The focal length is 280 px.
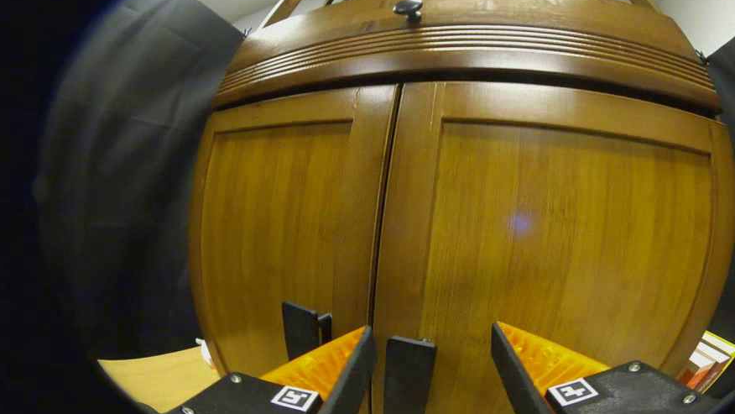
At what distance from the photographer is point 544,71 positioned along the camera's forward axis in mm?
129

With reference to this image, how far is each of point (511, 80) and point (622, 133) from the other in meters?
0.090

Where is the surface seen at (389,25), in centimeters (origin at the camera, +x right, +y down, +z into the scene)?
(0.9, -18.8, 19.5)

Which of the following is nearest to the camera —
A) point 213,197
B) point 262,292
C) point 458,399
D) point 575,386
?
point 575,386

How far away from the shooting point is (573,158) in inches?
5.07

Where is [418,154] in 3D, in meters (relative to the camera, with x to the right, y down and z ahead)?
(0.034, -0.040, 0.177)

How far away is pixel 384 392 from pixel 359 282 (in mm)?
106

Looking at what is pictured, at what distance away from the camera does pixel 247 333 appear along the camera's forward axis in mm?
263

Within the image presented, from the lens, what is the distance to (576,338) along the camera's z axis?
0.120 meters

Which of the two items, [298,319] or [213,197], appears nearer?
[298,319]

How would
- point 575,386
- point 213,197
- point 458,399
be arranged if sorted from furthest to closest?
point 213,197 → point 458,399 → point 575,386

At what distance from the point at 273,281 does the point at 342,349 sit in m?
0.144

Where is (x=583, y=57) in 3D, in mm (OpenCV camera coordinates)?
(143, -123, 114)

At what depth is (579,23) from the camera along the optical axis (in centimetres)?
11.5

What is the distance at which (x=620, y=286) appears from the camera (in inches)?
4.27

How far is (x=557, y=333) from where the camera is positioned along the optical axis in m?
0.127

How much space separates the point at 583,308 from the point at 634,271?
0.153 ft

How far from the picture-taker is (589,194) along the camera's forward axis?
0.406ft

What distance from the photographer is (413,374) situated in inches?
6.09

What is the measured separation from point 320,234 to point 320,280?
0.042 m

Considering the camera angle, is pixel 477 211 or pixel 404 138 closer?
pixel 477 211

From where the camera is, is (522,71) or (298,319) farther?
(298,319)

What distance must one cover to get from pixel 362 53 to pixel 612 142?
8.41 inches
